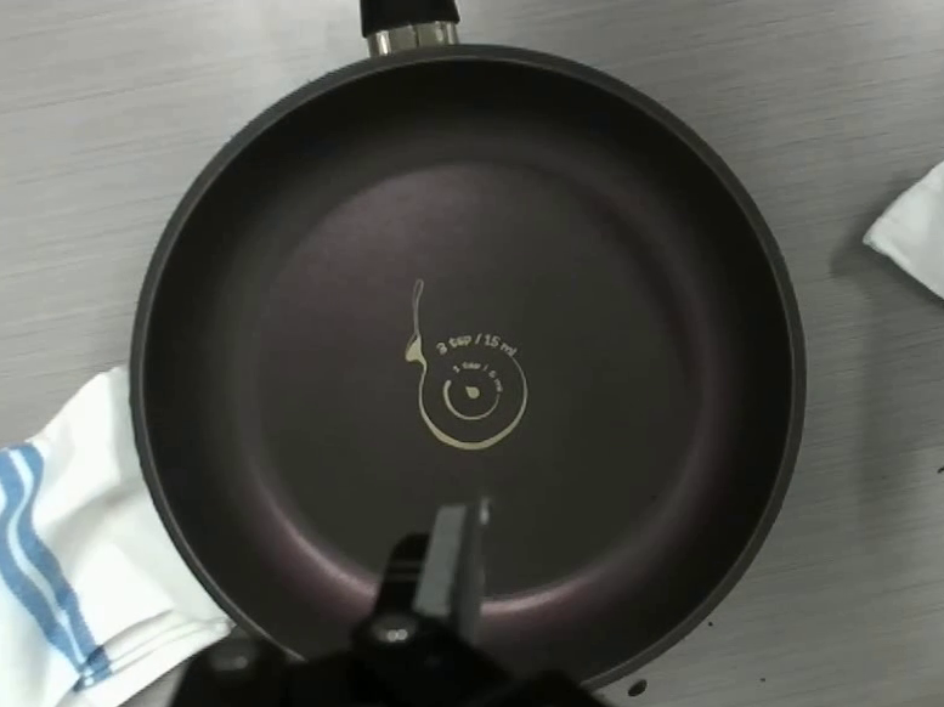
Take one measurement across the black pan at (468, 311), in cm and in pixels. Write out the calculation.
Actual size ≈ 31.7 cm
Opposite edges: (136, 329), (801, 385)
Apparent size = √((801 − 136)² + (385 − 329)²) = 667 px
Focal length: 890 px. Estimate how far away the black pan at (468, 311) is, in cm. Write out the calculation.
Depth = focal length × actual size ÷ apparent size = 890 × 31.7 ÷ 667 = 42.3 cm
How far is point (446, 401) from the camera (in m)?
0.472
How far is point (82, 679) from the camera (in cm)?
47.0
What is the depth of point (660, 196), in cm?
44.5
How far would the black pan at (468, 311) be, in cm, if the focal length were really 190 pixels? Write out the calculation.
Depth = focal length × actual size ÷ apparent size = 190 × 31.7 ÷ 667 = 9.0 cm
